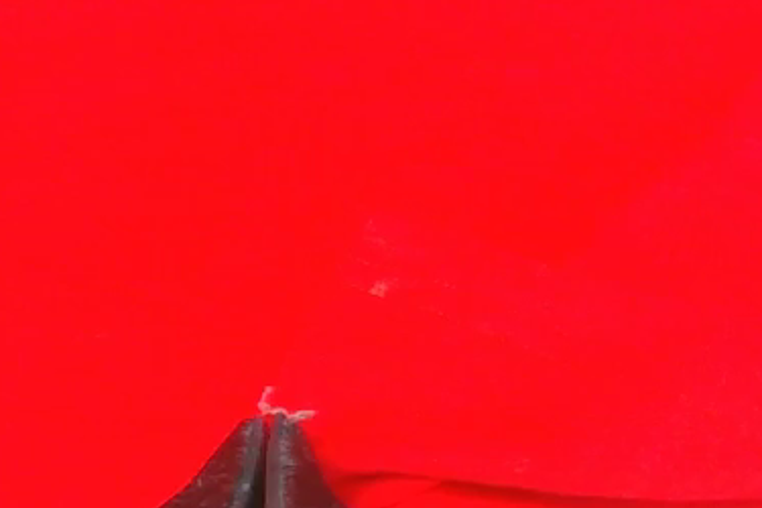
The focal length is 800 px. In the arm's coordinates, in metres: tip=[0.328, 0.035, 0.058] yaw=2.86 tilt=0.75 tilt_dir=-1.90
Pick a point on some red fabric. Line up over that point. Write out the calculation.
Red fabric: at (519, 163)
Spot straight below the gripper: (267, 393)
Offset right in the picture ≈ 0.061 m
Offset up in the picture ≈ 0.055 m
Picture right, in the arm's axes = (cos(yaw), sin(yaw)) = (cos(2.86), sin(2.86)) = (-0.961, 0.278)
Picture up, in the arm's axes = (-sin(yaw), cos(yaw)) = (-0.278, -0.961)
Move = offset right * picture right + offset up * picture up = 0.061 * (-0.961, 0.278) + 0.055 * (-0.278, -0.961) = (-0.074, -0.036) m
Goal = tip + move = (0.328, 0.035) + (-0.074, -0.036) = (0.254, -0.001) m
Length of the move = sqrt((-0.074)^2 + (-0.036)^2) = 0.082 m
Lined up before the move (within 0.02 m)? 0.082 >= 0.02, so no
